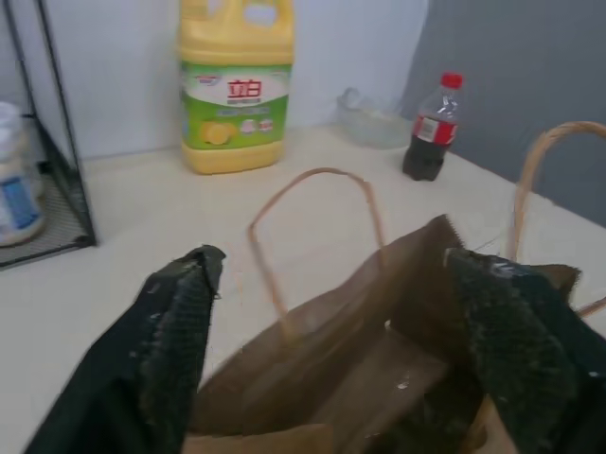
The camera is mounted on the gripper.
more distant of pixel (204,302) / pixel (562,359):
pixel (204,302)
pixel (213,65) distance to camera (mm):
430
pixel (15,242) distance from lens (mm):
347
